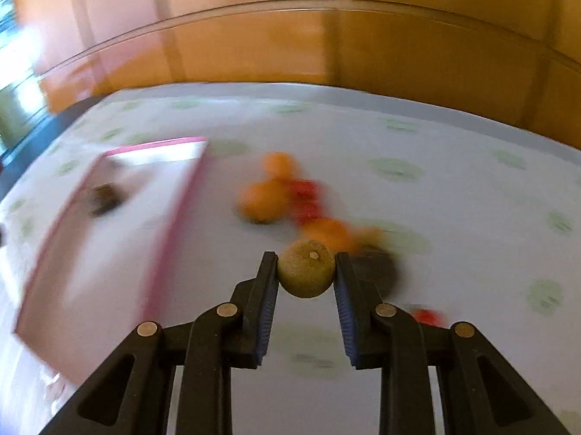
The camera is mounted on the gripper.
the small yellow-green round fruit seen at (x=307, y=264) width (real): 2.5 centimeters
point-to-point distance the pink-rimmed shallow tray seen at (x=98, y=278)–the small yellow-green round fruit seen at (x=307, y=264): 25.1 centimeters
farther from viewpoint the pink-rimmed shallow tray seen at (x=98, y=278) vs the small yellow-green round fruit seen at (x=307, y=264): the pink-rimmed shallow tray
